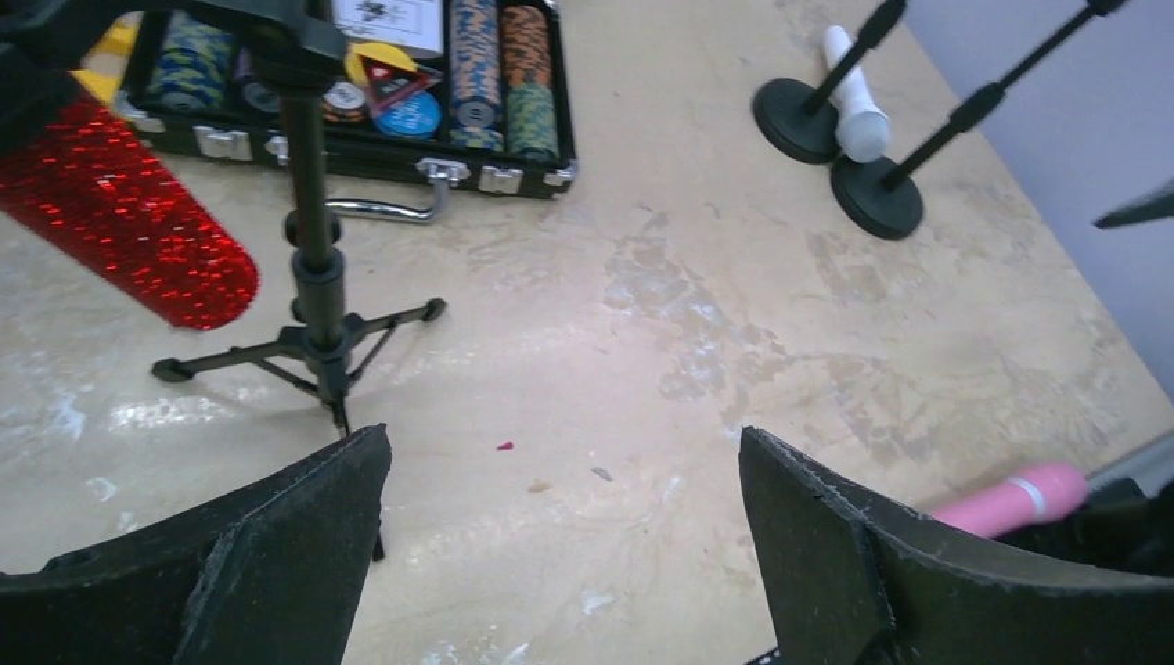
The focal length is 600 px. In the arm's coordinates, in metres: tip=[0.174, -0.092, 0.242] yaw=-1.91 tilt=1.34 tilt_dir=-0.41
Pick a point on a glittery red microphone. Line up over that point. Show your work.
Glittery red microphone: at (92, 193)
Spot straight below the gripper: (456, 558)
Gap right in the image ≈ -0.126 m
Gap up in the image ≈ 0.057 m
Image right, in the arm's axes = (cos(yaw), sin(yaw)) = (cos(-1.91), sin(-1.91)) = (-0.333, -0.943)
Image up, in the arm's axes = (-sin(yaw), cos(yaw)) = (0.943, -0.333)
Move = gap right × image right + gap up × image up = -0.126 × (-0.333, -0.943) + 0.057 × (0.943, -0.333) = (0.096, 0.100) m
New position = tip + move = (0.174, -0.092) + (0.096, 0.100) = (0.270, 0.008) m
Distance to move = √(0.096² + 0.100²) = 0.139 m
Lined up before moving (within 0.02 m)? 0.139 ≥ 0.02, so no
